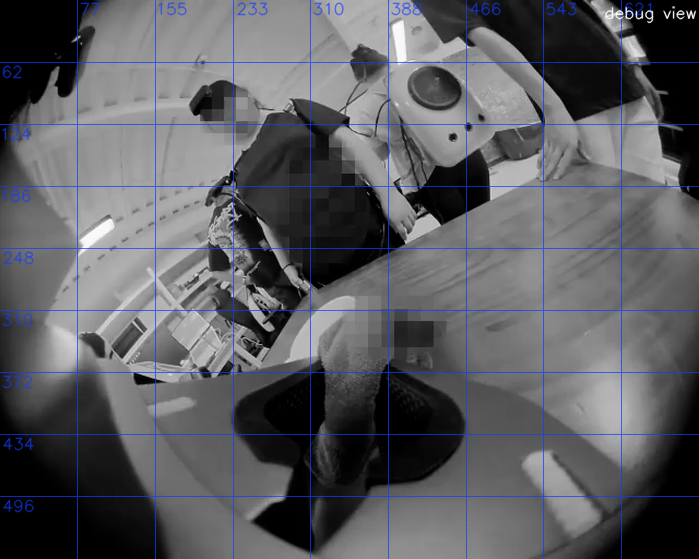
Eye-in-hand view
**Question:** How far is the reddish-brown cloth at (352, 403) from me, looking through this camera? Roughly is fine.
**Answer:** Roughly 87 mm.

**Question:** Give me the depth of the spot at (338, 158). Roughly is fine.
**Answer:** Roughly 464 mm.

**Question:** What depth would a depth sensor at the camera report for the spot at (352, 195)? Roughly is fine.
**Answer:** Roughly 474 mm.

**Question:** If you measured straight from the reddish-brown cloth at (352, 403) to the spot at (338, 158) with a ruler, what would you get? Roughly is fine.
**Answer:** Roughly 595 mm.

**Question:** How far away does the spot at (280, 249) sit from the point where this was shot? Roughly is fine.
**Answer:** Roughly 678 mm.

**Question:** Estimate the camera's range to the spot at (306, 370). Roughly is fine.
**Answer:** Roughly 81 mm.

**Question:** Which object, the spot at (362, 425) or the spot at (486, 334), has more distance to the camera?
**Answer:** The spot at (486, 334).

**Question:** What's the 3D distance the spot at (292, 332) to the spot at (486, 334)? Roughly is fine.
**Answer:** Roughly 464 mm.

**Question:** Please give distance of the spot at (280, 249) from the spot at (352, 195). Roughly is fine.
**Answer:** Roughly 395 mm.

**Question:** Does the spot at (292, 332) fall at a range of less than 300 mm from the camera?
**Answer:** Nope.

